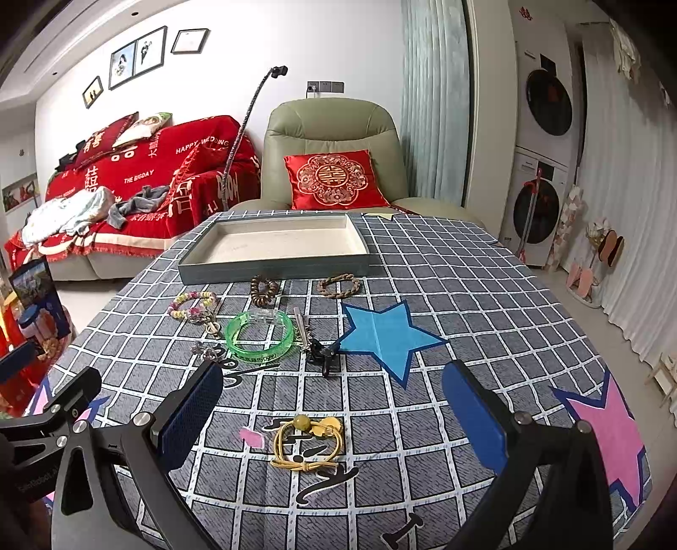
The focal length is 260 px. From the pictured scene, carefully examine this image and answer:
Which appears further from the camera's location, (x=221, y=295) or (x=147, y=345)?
(x=221, y=295)

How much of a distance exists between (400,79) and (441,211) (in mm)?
1289

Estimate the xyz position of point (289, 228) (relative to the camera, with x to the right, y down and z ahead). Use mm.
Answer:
(-89, -129, 542)

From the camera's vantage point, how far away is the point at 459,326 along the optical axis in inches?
11.40

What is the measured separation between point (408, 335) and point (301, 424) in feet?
0.513

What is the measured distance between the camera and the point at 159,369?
0.223 metres

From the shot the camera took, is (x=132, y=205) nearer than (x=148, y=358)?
No

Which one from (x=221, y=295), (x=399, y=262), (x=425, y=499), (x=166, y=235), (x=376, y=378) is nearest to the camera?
(x=425, y=499)

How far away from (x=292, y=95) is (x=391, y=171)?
977mm

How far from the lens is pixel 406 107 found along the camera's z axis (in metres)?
1.370

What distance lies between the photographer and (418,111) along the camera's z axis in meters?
1.191

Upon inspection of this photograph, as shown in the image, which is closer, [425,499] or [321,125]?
[425,499]

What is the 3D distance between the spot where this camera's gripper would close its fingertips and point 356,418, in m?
0.097

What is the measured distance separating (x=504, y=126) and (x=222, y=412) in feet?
4.839

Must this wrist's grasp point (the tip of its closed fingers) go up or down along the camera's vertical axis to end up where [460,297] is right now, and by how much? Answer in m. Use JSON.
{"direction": "up", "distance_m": 0.025}

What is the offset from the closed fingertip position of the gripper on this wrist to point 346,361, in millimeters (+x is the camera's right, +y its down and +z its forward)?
(13, 35, 119)

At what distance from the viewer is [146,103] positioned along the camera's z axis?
1323mm

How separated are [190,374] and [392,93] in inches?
79.49

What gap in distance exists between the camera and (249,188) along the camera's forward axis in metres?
1.454

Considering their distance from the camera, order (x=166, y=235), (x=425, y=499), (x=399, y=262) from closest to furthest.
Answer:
(x=425, y=499), (x=399, y=262), (x=166, y=235)

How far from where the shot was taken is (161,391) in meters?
0.201

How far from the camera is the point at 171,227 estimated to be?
3.141 ft

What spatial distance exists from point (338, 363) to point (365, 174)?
104.9 centimetres

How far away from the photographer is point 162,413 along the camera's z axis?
64 millimetres

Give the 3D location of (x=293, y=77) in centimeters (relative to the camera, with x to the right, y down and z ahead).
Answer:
(-26.9, -149.8, 137.8)

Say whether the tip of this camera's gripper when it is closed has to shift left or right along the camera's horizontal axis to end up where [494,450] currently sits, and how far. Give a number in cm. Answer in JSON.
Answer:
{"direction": "right", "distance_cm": 4.9}

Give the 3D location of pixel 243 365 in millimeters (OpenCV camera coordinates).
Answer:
(-87, 76, 240)
